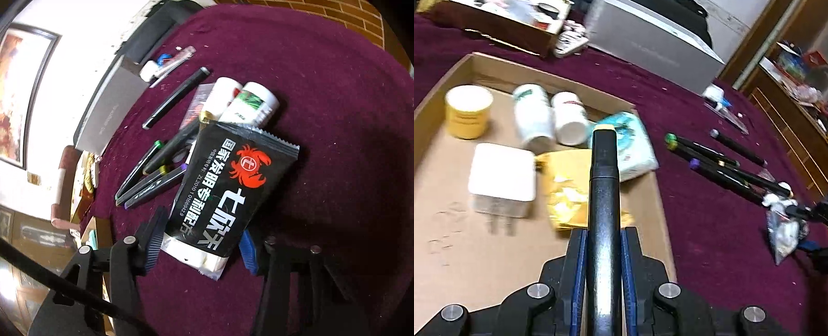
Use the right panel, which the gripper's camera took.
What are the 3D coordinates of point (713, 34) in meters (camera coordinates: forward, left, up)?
(1.755, -0.669, 0.942)

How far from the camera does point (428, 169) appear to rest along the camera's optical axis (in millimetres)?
180

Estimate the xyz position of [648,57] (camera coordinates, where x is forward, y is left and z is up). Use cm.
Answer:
(52.3, -5.6, 21.8)

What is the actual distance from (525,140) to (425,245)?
0.117m

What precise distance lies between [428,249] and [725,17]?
2.073 m

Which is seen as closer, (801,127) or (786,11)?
(801,127)

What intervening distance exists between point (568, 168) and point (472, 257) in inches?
4.00

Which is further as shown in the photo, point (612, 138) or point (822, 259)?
point (822, 259)

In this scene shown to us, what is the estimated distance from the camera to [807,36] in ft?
4.180

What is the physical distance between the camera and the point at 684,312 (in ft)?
0.225

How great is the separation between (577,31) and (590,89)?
0.258m

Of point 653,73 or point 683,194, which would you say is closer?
point 683,194

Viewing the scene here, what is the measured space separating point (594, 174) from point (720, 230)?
236 millimetres

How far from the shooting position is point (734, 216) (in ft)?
1.145

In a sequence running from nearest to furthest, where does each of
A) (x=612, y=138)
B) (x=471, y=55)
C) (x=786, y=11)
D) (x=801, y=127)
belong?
1. (x=612, y=138)
2. (x=471, y=55)
3. (x=801, y=127)
4. (x=786, y=11)

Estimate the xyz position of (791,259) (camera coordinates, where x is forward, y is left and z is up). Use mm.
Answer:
(354, -260, -137)

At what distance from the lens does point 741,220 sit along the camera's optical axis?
350 millimetres

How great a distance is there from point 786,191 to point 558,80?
0.380m

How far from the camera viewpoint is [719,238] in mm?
303

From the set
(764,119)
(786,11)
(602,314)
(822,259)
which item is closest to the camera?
(602,314)

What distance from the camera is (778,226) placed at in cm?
33.9

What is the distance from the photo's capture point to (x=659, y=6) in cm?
140.4

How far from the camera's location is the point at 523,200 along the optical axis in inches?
7.10
